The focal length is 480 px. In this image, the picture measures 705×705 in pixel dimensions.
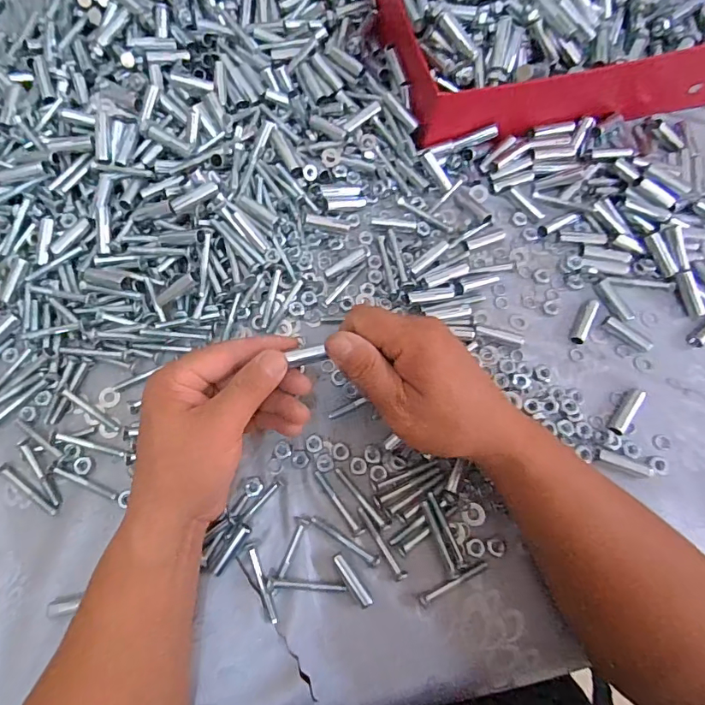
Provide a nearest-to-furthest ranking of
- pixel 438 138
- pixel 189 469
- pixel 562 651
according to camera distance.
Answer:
pixel 189 469
pixel 562 651
pixel 438 138

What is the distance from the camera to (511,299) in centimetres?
42.2

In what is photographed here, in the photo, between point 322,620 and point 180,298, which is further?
point 180,298

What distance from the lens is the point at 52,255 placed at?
0.379m

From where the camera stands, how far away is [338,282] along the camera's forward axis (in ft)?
1.338

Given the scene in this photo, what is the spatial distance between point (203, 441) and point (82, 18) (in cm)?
44.1

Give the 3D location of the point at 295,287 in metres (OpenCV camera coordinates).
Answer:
(-0.049, -0.054, 0.399)

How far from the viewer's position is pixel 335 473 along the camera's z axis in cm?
36.3

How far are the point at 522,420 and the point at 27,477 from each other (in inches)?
13.94

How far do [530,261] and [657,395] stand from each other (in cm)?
14.8

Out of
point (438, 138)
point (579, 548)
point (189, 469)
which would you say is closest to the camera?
point (189, 469)

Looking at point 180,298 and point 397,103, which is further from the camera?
point 397,103

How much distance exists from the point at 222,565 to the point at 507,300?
0.308 meters

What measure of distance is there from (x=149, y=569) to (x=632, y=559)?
28.4 centimetres

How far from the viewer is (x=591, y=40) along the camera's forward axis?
0.422m

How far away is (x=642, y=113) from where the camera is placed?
1.586ft

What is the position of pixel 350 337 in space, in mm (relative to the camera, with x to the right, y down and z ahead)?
(-3, -9, 295)

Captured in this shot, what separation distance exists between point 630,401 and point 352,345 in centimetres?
24.5

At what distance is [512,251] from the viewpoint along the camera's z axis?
1.422ft

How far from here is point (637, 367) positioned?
0.413m

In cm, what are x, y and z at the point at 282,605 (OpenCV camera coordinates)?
(-5.1, 17.9, 33.5)

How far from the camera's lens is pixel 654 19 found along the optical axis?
45.1cm

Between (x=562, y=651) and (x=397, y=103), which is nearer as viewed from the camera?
(x=562, y=651)
